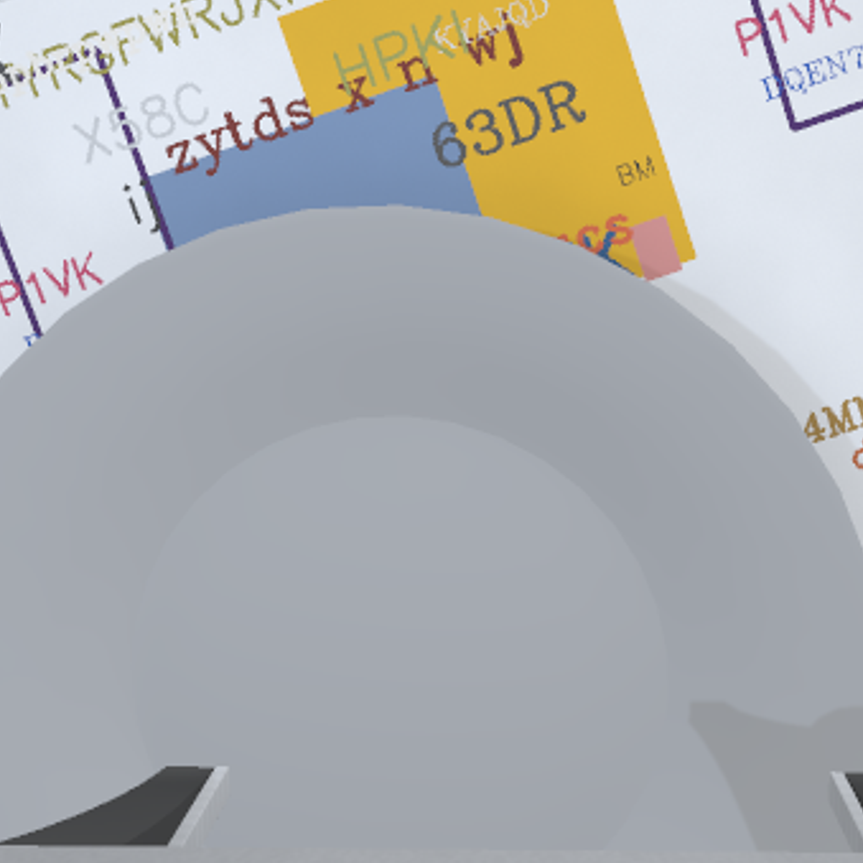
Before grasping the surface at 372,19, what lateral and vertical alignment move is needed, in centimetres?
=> left: 4.3 cm, then up: 13.1 cm
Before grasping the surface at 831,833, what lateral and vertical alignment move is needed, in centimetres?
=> right: 7.5 cm, then down: 7.6 cm
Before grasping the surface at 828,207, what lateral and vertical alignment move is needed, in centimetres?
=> right: 7.5 cm, then up: 8.3 cm
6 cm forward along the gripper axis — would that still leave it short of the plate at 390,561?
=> yes
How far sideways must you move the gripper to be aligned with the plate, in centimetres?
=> left: 4.0 cm
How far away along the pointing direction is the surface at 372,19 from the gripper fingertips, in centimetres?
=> roughly 14.4 cm
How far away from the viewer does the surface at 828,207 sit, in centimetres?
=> roughly 27.9 cm
